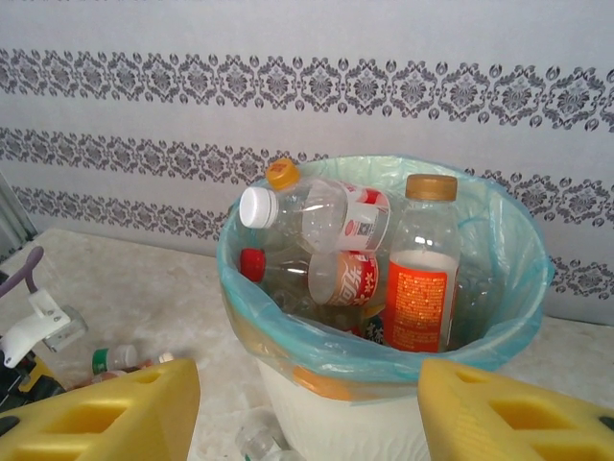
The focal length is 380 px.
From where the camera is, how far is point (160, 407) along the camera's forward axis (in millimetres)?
72

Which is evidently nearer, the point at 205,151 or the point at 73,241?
the point at 205,151

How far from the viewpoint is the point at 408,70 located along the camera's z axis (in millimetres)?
457

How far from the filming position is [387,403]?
0.254 metres

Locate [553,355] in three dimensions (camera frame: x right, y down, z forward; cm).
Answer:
(36.2, 17.9, 55.0)

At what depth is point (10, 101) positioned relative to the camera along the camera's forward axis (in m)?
0.647

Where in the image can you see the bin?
[384, 346]

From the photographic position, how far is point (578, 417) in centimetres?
6.3

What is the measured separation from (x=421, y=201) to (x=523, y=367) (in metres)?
0.390

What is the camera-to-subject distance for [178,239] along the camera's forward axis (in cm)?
75.6

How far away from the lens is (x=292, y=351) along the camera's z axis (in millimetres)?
239

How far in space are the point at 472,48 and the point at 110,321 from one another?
0.663 metres

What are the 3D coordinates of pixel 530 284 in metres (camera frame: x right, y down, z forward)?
(0.166, 0.037, 0.279)

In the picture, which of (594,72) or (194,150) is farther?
(194,150)

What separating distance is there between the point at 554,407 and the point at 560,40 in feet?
1.532

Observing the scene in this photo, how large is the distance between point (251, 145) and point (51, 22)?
33.2 cm

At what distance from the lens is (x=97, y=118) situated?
623mm

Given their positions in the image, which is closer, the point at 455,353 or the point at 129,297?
the point at 455,353
